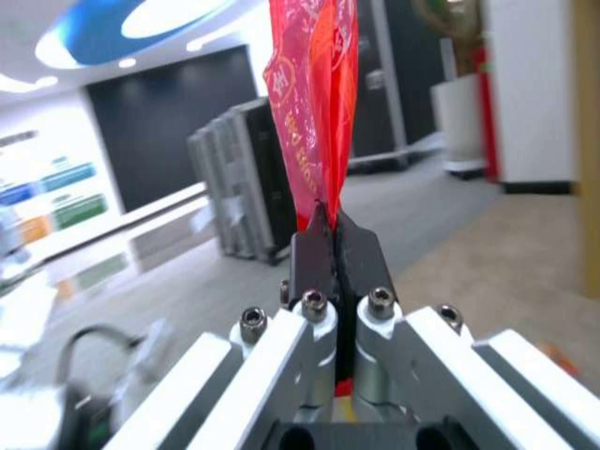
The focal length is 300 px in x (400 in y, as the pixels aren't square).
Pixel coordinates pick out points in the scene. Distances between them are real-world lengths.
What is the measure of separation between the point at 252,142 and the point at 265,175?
159mm

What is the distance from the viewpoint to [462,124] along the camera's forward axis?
1802 millimetres

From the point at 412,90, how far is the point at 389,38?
39.0cm

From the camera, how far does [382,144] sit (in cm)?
274.3

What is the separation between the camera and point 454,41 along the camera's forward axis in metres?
1.82

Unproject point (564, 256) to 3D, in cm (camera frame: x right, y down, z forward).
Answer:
(80.9, 7.4, 91.6)

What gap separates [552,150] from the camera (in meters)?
1.30

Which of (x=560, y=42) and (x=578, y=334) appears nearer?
(x=578, y=334)

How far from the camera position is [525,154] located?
1.40 m

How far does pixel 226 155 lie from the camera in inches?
72.80

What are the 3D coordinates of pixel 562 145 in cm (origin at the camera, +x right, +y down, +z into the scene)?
(111.0, -25.3, 126.6)

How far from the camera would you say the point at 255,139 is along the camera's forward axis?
5.622 ft

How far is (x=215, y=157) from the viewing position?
196.4 centimetres

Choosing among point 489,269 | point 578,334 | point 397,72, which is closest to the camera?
point 578,334

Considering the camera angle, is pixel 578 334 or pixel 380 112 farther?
pixel 380 112

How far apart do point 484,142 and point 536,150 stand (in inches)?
15.04

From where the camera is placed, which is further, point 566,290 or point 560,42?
point 560,42

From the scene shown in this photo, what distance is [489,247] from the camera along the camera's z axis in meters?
1.12

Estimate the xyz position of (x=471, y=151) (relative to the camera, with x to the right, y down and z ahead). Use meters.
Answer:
(1.036, -0.333, 1.820)

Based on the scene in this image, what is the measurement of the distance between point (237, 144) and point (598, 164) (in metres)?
1.48

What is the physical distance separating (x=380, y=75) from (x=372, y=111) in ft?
0.83

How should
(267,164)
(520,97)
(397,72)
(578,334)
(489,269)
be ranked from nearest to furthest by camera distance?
(578,334) < (489,269) < (520,97) < (267,164) < (397,72)

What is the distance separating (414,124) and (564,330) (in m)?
2.15
